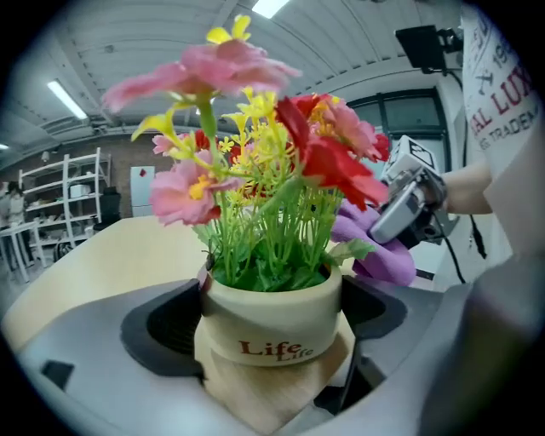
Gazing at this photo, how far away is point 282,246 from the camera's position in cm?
9.8

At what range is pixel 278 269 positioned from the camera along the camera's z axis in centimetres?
9.7

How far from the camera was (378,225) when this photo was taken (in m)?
0.14

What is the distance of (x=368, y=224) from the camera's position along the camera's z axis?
14.8 cm

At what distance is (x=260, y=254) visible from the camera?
10.1 centimetres

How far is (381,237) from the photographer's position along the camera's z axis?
13.3 cm
